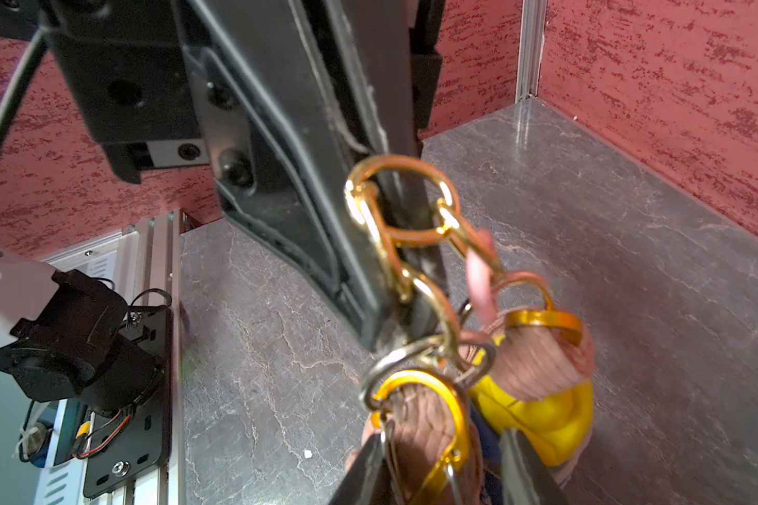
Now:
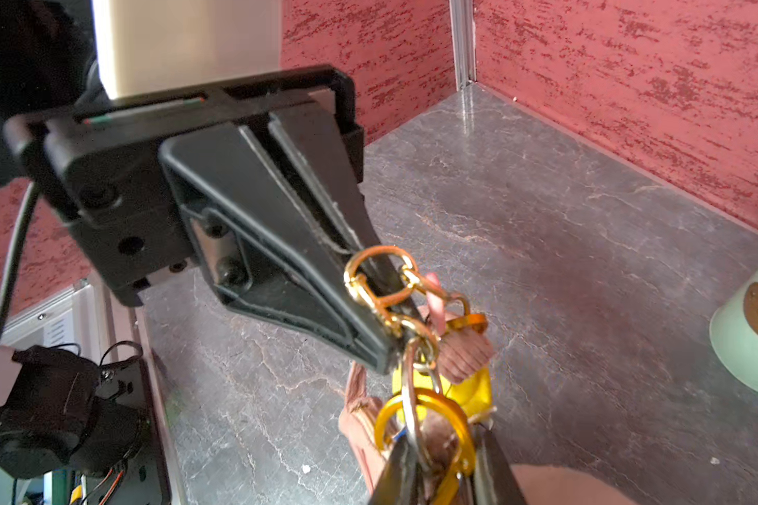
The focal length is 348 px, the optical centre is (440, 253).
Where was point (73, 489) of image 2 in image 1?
[82, 423]
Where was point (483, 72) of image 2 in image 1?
[545, 87]
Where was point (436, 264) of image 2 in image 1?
hidden
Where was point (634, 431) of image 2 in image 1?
[678, 492]
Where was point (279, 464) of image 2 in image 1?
[282, 443]
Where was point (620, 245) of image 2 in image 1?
[678, 281]
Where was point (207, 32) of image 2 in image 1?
out of view
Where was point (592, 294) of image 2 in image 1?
[641, 328]
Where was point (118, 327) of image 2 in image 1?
[154, 275]
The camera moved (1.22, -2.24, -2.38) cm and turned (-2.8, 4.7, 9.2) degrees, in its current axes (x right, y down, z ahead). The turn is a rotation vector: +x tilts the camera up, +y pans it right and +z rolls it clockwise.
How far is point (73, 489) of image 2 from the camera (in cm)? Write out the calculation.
Match in image 1: (82, 423)
Lens distortion: small, but non-square pixels can throw off triangulation
Depth ≈ 36.7 cm
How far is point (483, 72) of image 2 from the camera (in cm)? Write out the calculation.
Match in image 1: (545, 87)
Lens distortion: small, but non-square pixels can throw off triangulation
Depth ≈ 77.0 cm
